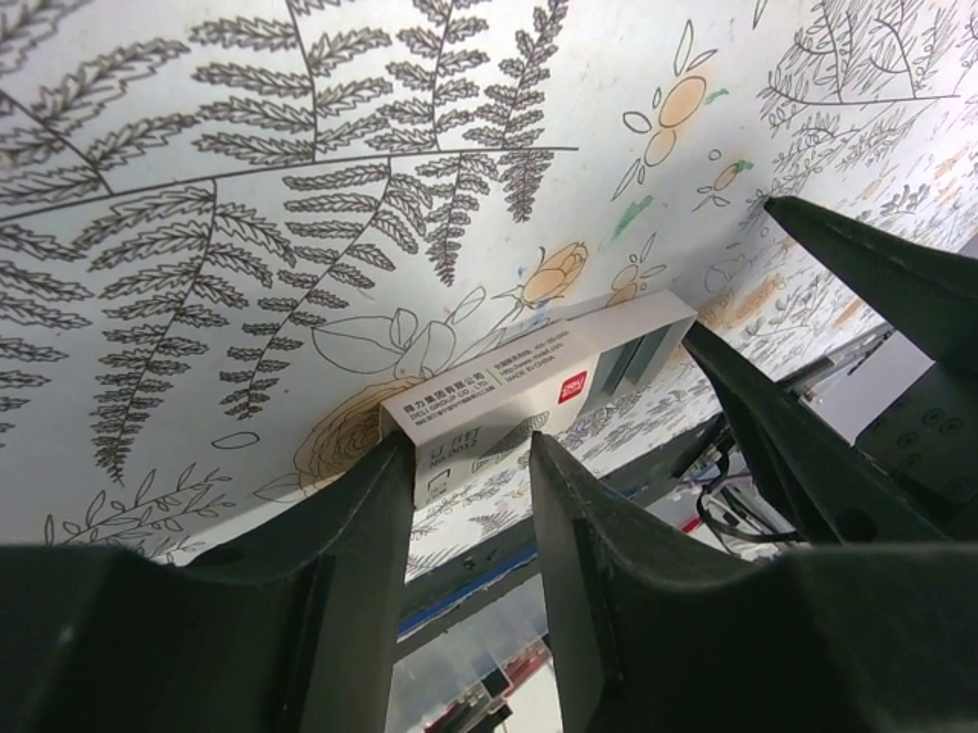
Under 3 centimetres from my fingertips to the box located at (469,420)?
Yes.

